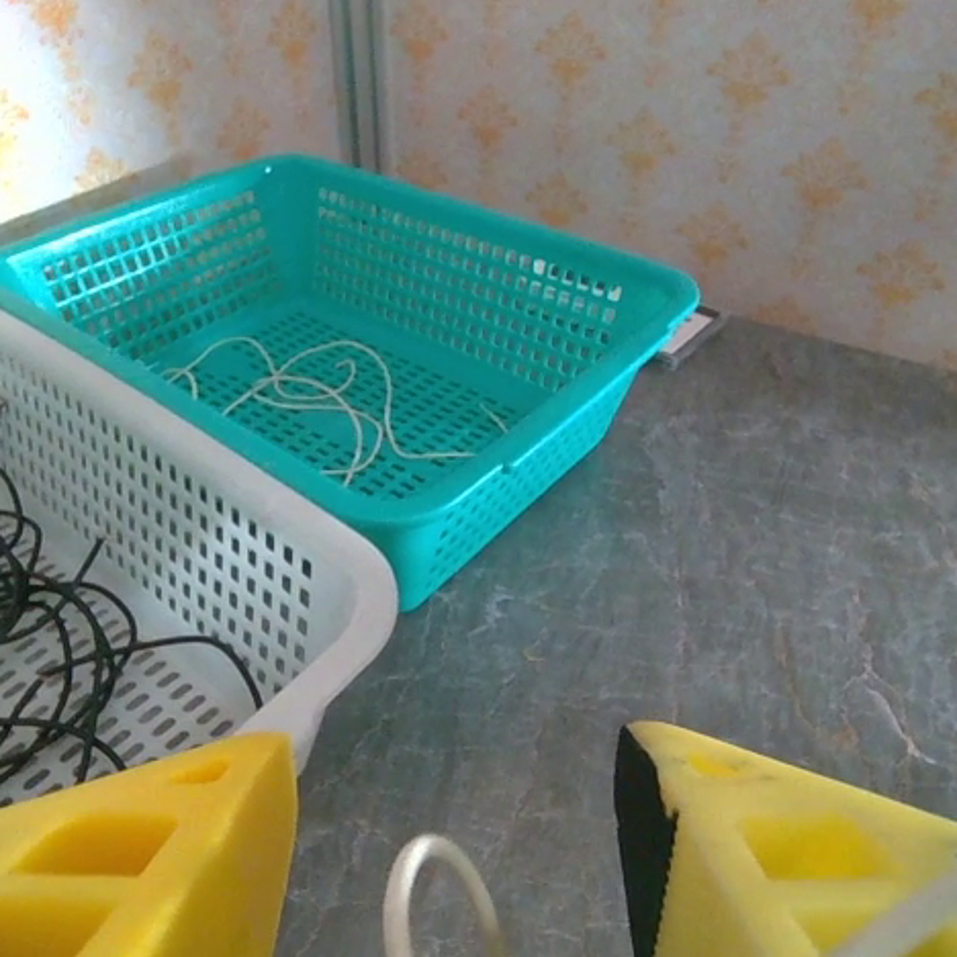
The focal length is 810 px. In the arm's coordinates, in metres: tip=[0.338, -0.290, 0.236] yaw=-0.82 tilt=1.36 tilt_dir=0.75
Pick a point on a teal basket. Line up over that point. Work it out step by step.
Teal basket: pixel (614, 307)
Spot straight below the gripper: below the image
Error right in the image: about 0.095 m
Error up in the image: about 0.378 m
Image right, in the arm's axes = (cos(yaw), sin(yaw)) = (cos(-0.82), sin(-0.82)) = (0.682, -0.731)
Image up, in the arm's axes = (-sin(yaw), cos(yaw)) = (0.731, 0.682)
Move = error right * image right + error up * image up = 0.095 * (0.682, -0.731) + 0.378 * (0.731, 0.682) = (0.341, 0.188) m
Goal = tip + move = (0.338, -0.290) + (0.341, 0.188) = (0.679, -0.102) m
Length of the move = sqrt(0.341^2 + 0.188^2) = 0.389 m
Lined up before the move (within 0.02 m)? 0.389 >= 0.02, so no
